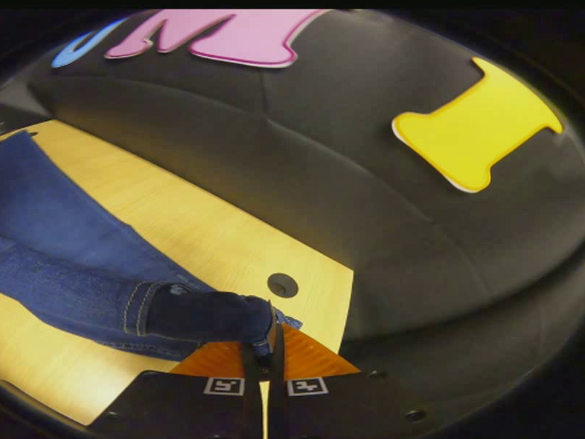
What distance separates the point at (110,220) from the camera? About 24.9 cm.
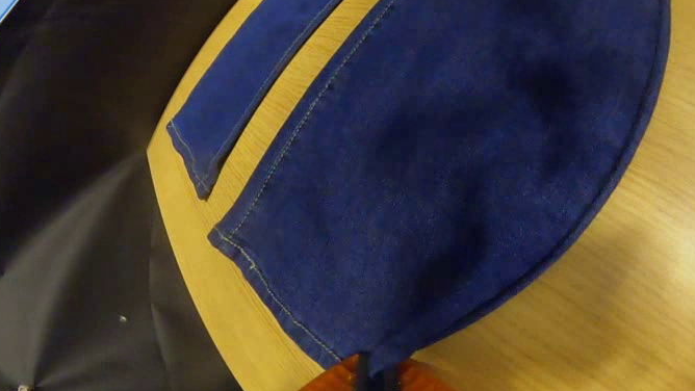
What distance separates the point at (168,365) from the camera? About 41.0 cm.
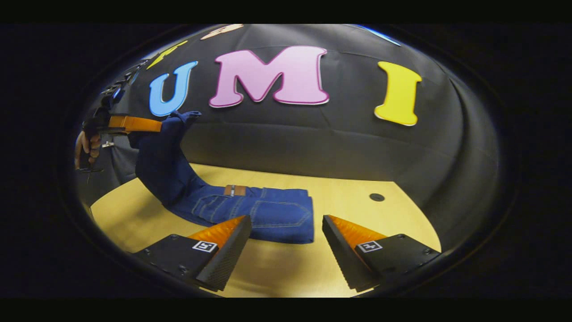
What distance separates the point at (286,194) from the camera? About 40.9 cm.
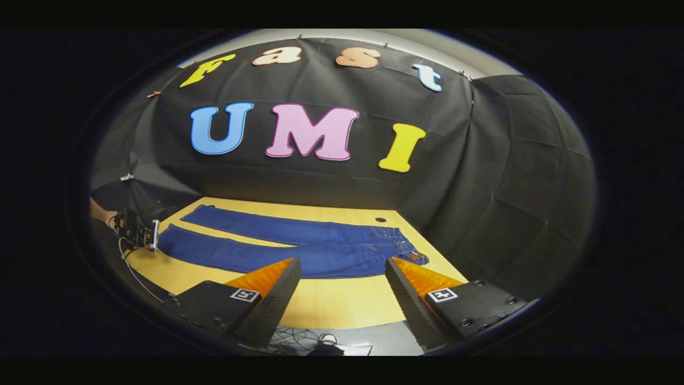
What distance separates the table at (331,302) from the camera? About 30.6 cm.
